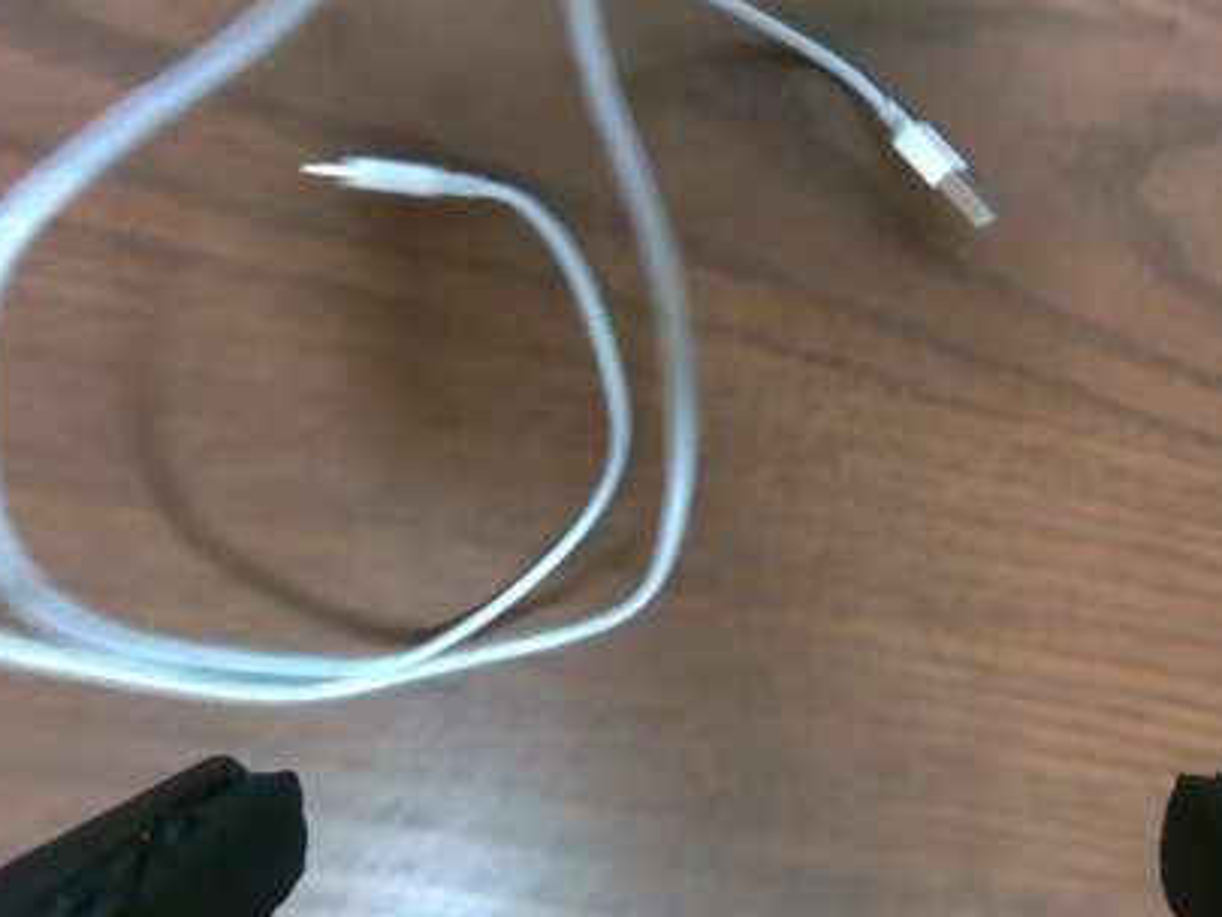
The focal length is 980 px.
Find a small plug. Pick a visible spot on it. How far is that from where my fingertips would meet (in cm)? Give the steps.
Where the fingertips would meet: pixel (730, 819), depth ≈ 9.5 cm
Small plug: pixel (924, 149), depth ≈ 22.1 cm
Ahead = object depth − fingertip depth = 22.1 − 9.5 = 12.6 cm
Right of the fingertips ≈ 4.3 cm
Down from the fingertips ≈ -10.7 cm
Distance = √(ahead² + right² + down²) = √(12.6² + 4.3² + (-10.7)²) = 17.1 cm
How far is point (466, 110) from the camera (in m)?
0.206
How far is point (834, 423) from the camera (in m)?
0.219
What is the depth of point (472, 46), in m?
0.206
